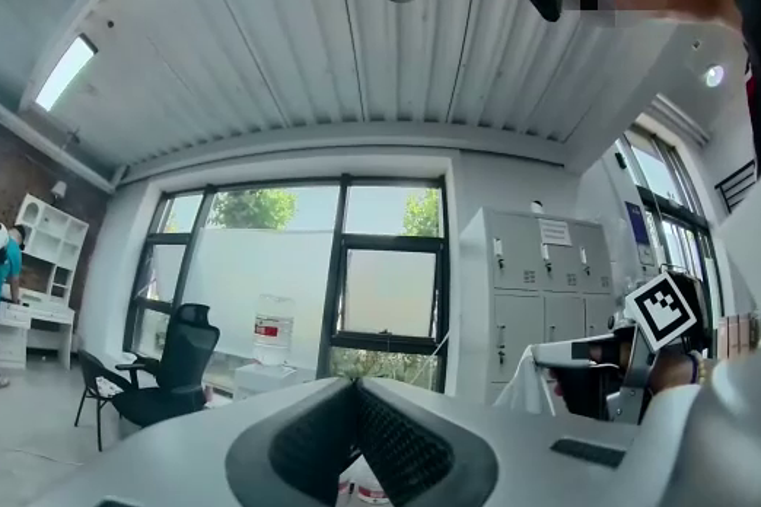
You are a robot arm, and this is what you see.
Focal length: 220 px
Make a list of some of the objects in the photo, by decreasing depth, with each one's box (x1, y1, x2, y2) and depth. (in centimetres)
- black office chair: [111, 304, 220, 427], 148.6 cm
- clear plastic bottle: [254, 294, 294, 366], 131.8 cm
- grey metal locker: [488, 214, 547, 290], 108.7 cm
- grey metal locker: [490, 293, 545, 383], 99.0 cm

